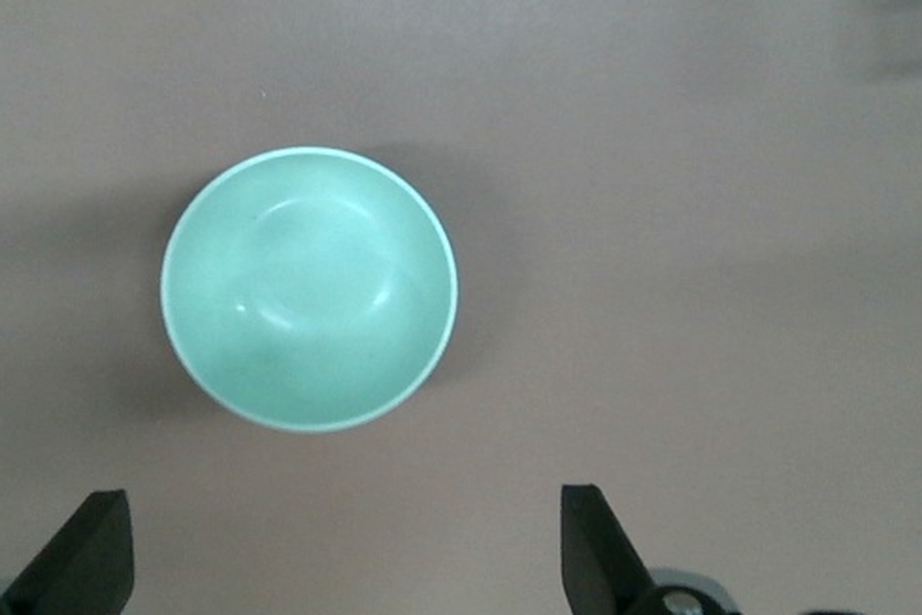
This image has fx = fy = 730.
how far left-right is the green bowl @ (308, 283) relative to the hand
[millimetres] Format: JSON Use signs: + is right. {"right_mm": -31}
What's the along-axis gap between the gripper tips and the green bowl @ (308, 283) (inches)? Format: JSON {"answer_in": 8}
